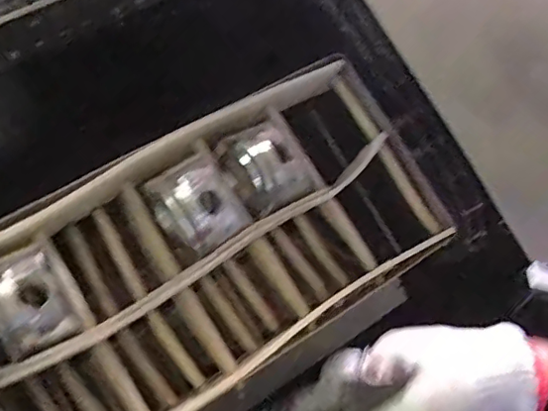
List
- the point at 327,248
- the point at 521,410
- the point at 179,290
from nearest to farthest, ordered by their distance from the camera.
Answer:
the point at 521,410
the point at 179,290
the point at 327,248

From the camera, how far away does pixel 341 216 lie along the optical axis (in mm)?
552

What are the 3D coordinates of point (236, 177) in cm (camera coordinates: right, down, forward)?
(-3.6, -2.7, 54.1)

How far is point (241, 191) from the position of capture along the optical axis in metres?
0.544

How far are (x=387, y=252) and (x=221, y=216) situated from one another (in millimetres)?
200

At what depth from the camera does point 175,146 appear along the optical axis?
1.768ft

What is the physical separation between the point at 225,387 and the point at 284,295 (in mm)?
99

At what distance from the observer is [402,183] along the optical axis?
56.0cm

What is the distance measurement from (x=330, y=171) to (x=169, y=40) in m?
0.236

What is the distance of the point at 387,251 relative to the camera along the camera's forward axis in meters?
0.599

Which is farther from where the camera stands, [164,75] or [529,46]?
[164,75]

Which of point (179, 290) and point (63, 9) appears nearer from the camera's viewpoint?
point (179, 290)

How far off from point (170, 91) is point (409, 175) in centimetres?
29.5

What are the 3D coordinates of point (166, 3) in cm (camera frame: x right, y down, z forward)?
(-11.7, -22.3, 61.8)

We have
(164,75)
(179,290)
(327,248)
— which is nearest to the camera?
(179,290)

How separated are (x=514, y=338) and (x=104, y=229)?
1.249 ft

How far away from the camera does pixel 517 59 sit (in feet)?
1.932

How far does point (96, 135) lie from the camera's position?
0.635 m

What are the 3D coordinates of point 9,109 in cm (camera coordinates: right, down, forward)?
(-27.0, -9.9, 58.7)

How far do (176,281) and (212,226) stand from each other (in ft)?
0.193

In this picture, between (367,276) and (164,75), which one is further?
(164,75)

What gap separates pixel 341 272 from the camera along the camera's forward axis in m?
0.560

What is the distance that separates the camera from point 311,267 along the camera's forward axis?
56.6 centimetres
